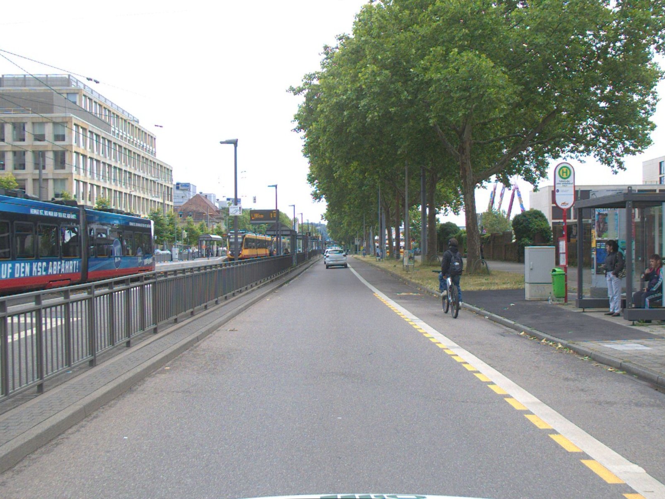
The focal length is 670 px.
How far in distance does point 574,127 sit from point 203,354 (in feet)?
97.1

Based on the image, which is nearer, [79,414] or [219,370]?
[79,414]

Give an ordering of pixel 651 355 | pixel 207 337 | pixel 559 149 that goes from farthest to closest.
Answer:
pixel 559 149, pixel 207 337, pixel 651 355

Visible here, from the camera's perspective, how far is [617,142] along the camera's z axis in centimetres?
3471

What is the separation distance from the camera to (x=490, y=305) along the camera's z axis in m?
18.2

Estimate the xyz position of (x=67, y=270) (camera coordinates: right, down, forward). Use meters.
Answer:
(-10.60, 0.80, 26.89)

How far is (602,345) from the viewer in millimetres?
10733

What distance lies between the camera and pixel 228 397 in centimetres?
714

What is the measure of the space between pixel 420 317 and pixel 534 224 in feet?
123

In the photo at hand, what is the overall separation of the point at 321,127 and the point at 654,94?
16.6 metres

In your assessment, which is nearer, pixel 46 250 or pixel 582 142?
pixel 46 250

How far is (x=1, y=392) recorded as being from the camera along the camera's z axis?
265 inches

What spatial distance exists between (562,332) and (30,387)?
9.39 metres

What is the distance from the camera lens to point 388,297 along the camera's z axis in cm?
2289

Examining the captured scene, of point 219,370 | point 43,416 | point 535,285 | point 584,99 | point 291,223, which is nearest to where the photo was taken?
point 43,416

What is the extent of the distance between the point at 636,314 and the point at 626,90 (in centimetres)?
1974

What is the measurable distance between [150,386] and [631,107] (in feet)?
96.9

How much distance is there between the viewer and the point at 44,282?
24897mm

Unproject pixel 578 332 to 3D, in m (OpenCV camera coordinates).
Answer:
(4.56, 1.47, 12.42)

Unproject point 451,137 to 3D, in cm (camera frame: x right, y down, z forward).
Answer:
(671, -606, 3790)

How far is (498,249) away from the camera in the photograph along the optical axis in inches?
2466

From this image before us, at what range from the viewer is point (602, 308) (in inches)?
588

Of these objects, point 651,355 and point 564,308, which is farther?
point 564,308
